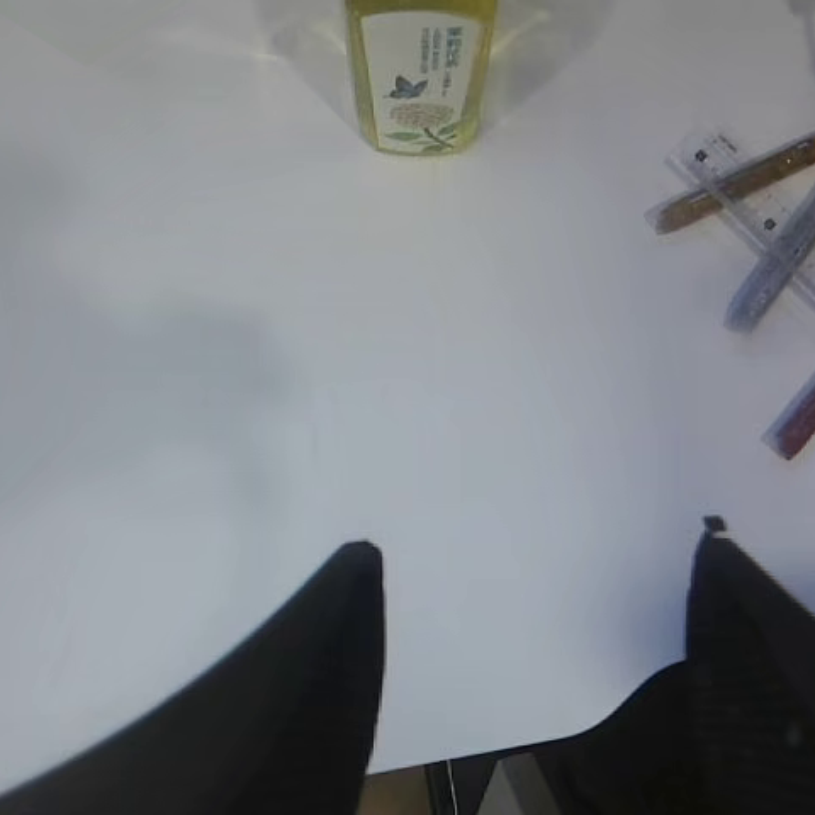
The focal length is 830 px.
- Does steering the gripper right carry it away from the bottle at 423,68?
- Yes
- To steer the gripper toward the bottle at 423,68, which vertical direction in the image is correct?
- Up
